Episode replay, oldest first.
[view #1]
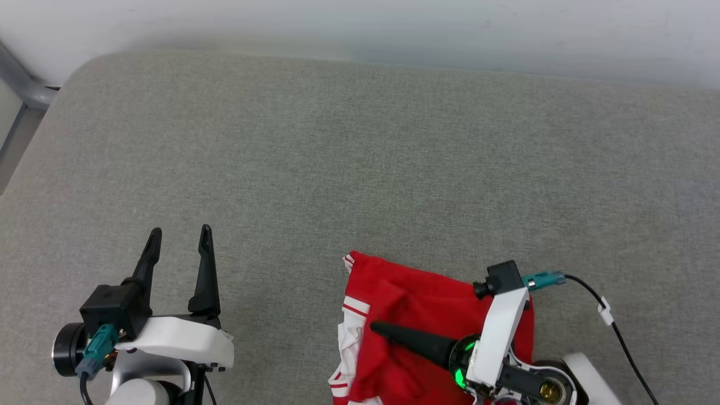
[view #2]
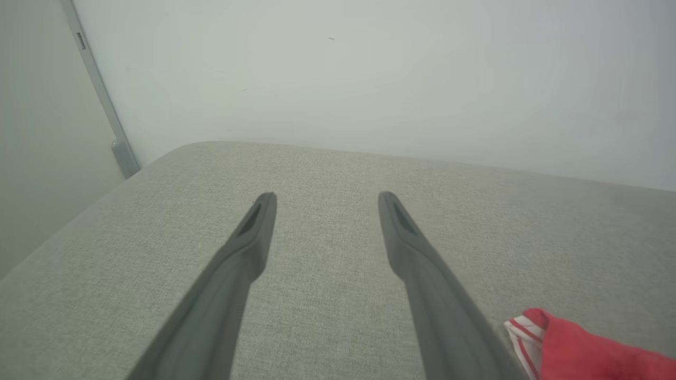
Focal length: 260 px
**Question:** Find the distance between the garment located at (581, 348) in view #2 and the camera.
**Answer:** 167 mm

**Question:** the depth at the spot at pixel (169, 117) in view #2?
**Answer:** 698 mm

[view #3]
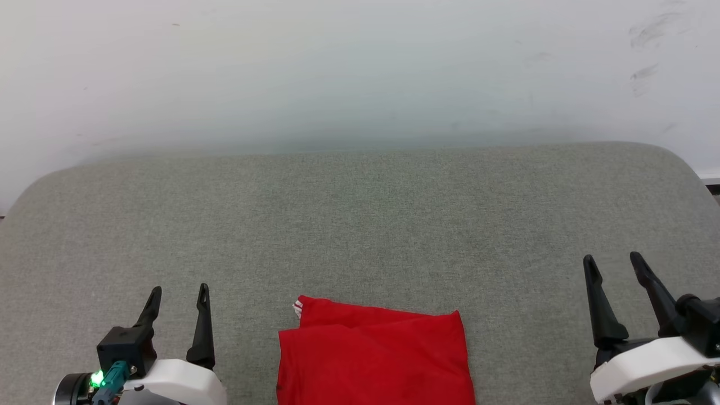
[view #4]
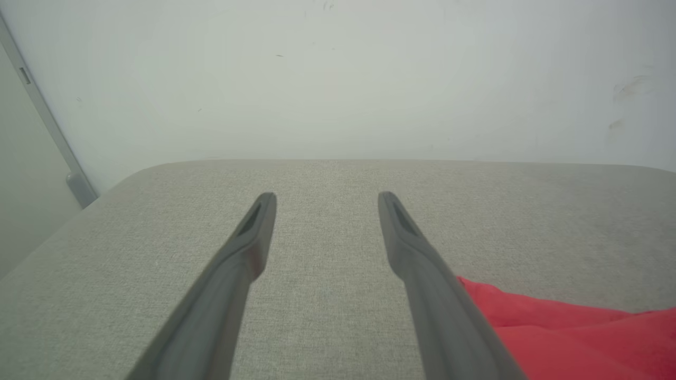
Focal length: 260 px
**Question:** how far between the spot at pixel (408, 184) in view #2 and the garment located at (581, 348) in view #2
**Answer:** 238 mm

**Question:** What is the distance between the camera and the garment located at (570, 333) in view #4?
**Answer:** 189 mm

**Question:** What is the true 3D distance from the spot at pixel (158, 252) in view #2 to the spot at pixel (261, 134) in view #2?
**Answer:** 466 mm

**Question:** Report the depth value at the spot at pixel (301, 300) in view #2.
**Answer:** 219 mm

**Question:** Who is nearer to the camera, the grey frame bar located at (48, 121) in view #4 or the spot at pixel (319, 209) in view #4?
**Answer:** the spot at pixel (319, 209) in view #4

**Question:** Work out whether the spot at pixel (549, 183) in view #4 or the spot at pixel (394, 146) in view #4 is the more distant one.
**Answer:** the spot at pixel (394, 146) in view #4

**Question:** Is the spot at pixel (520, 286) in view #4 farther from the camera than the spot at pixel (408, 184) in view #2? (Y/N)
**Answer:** N

